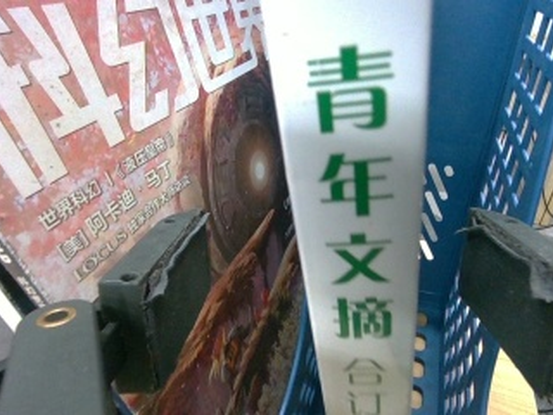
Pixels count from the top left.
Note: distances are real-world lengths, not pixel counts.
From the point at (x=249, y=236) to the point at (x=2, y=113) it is 4.7 inches.
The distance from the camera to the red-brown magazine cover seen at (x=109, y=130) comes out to 4.7 inches.
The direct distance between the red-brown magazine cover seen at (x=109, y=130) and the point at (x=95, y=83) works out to 0.5 inches.
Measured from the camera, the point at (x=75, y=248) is 4.3 inches away.
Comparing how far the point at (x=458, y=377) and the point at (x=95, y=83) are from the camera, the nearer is the point at (x=95, y=83).
